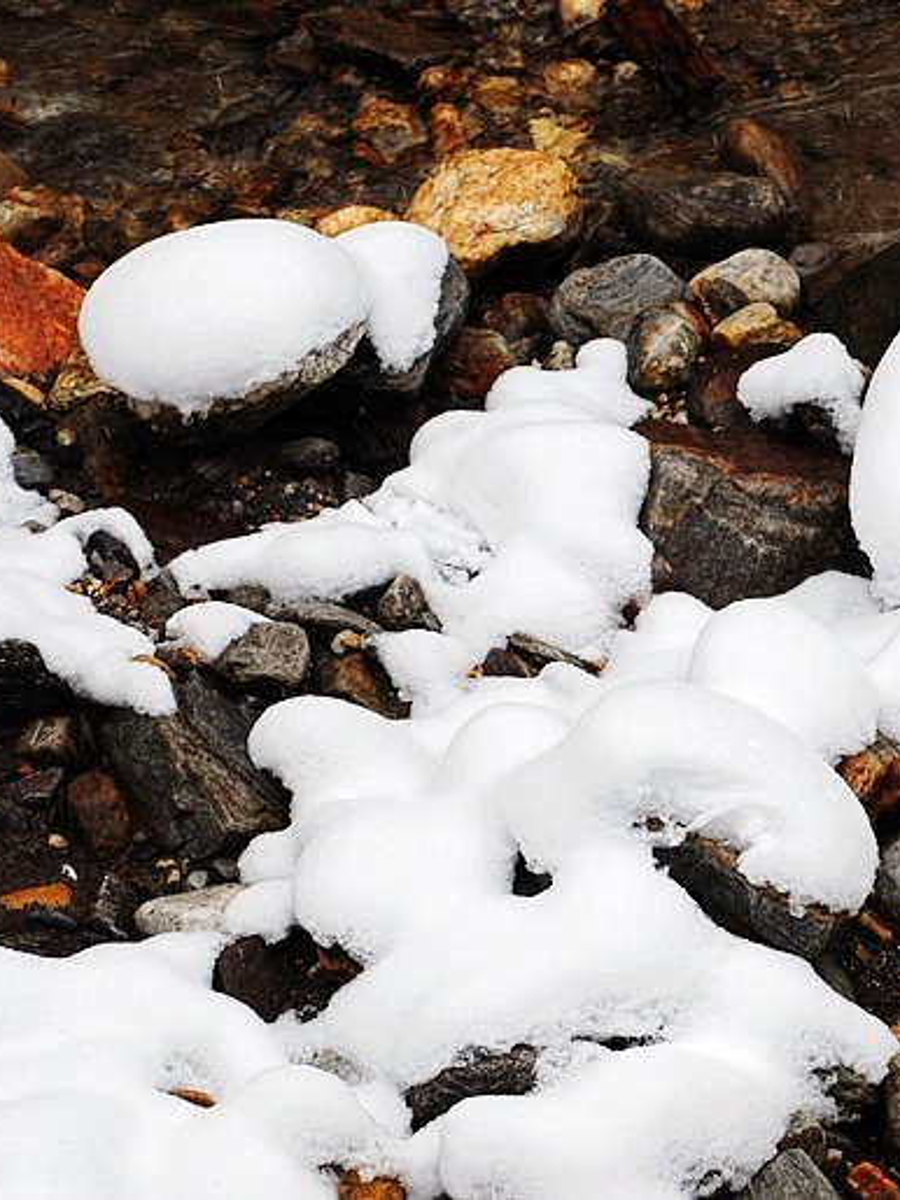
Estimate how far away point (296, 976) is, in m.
3.50
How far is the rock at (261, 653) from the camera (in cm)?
411.7
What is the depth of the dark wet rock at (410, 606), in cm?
436.7
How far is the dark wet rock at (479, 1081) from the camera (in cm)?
316.0
